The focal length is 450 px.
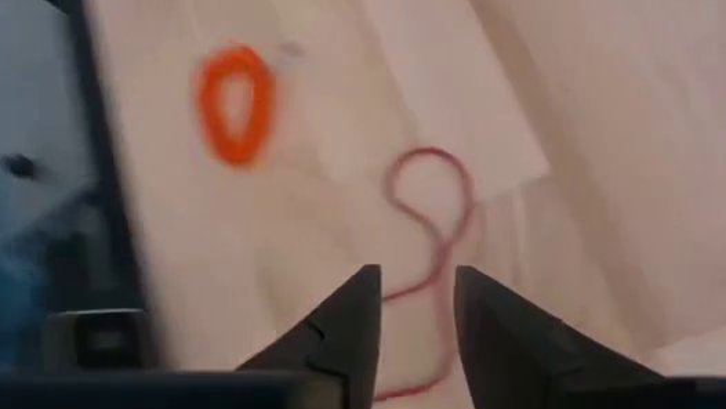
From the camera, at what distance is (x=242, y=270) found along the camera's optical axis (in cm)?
21.5

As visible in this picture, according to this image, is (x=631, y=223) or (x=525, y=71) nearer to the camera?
(x=631, y=223)

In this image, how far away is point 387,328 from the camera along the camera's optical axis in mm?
193

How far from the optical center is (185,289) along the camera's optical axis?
220 mm

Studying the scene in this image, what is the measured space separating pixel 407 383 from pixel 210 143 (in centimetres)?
15.0

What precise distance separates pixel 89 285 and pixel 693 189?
264 mm

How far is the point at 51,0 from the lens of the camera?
28.1 cm

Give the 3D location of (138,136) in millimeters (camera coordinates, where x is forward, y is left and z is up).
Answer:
(244, 120, 37)

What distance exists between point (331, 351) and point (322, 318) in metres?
0.011

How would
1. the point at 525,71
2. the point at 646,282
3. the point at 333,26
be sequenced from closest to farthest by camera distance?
the point at 646,282 < the point at 525,71 < the point at 333,26

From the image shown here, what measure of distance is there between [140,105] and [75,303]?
11.0cm

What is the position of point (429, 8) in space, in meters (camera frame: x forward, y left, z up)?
(0.216, -0.033, 0.095)

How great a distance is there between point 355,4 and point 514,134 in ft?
0.342

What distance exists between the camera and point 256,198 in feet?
0.722

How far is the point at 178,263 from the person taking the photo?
0.735 feet

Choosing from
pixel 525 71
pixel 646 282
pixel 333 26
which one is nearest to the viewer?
pixel 646 282

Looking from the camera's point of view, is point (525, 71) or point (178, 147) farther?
point (178, 147)

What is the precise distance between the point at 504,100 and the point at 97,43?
0.758ft

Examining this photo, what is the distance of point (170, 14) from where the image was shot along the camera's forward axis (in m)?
0.255

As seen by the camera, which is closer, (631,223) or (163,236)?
(631,223)

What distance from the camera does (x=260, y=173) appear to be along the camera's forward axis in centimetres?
22.2

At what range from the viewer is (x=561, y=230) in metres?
0.182

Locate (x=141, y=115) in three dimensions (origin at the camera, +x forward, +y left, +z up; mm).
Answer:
(246, 119, 48)
